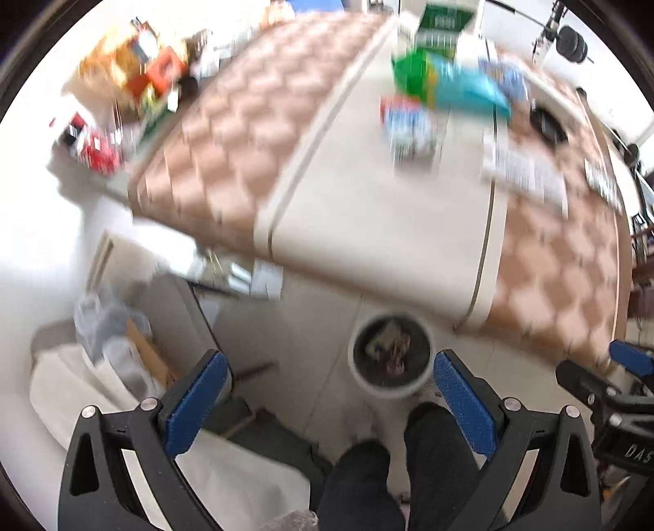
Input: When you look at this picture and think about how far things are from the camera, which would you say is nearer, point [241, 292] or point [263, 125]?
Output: Going with point [263, 125].
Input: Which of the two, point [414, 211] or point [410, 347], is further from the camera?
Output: Point [410, 347] is further away.
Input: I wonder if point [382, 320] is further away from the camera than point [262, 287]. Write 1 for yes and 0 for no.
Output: 0
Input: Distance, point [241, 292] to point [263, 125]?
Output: Somewhere around 86.1 cm.
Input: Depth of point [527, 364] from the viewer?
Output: The depth is 83.6 cm.
